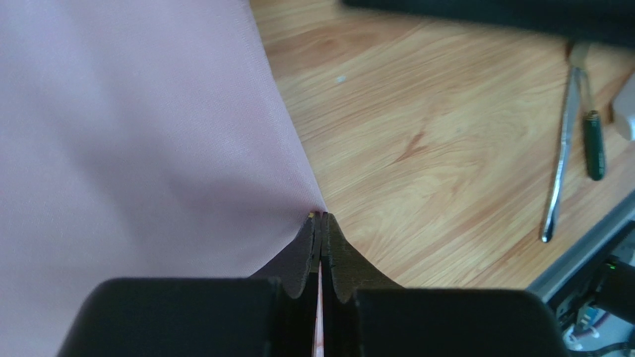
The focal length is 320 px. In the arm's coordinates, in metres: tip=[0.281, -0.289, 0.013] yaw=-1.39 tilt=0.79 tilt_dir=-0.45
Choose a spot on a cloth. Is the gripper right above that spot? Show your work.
Cloth: at (159, 186)
Where the gripper would land: (313, 217)
Gap right in the image ≈ -0.065 m
Gap up in the image ≈ 0.024 m
Image right, in the arm's axes = (cos(yaw), sin(yaw)) = (cos(-1.39), sin(-1.39)) = (0.180, -0.984)
Image up, in the arm's axes = (-sin(yaw), cos(yaw)) = (0.984, 0.180)
Move = gap right · image right + gap up · image up = -0.065 · (0.180, -0.984) + 0.024 · (0.984, 0.180) = (0.012, 0.068) m
Target = tip + move = (0.281, -0.289) + (0.012, 0.068) = (0.293, -0.221) m
Length of the move = √(0.012² + 0.068²) = 0.069 m
Lined up (within 0.02 m)? 0.069 ≥ 0.02, so no
